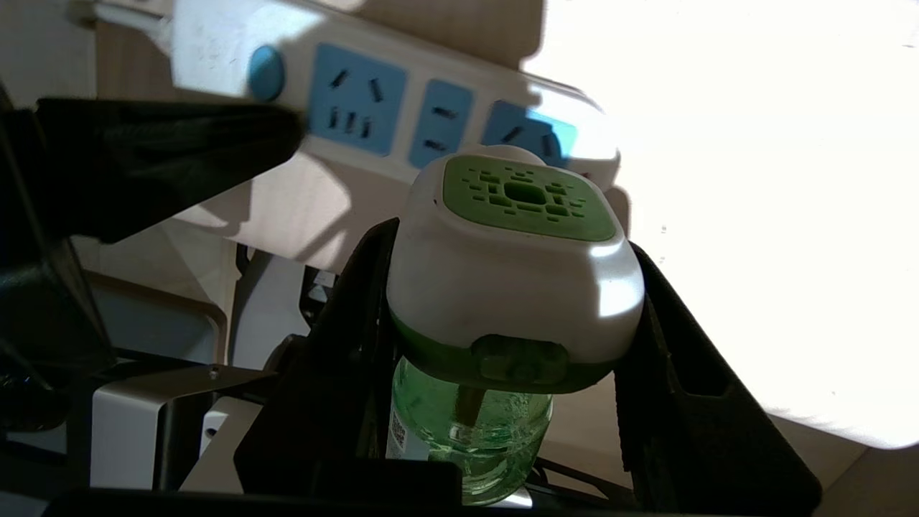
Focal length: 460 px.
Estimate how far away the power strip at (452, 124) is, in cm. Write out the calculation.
True size ≈ 18.8 cm
Edge pixels: (172, 33), (613, 177)
Size in the image = √((613 - 172)² + (177 - 33)²) = 464 px
Depth = focal length · true size / size in the image = 460 · 18.8 / 464 = 18.6 cm
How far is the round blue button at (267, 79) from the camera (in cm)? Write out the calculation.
True size ≈ 2.1 cm
Edge pixels: (267, 45), (267, 100)
Size in the image = 100 - 45 = 55 px
Depth = focal length · true size / size in the image = 460 · 2.1 / 55 = 17.6 cm
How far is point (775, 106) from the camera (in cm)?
19.0
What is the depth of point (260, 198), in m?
0.214
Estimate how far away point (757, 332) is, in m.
0.235
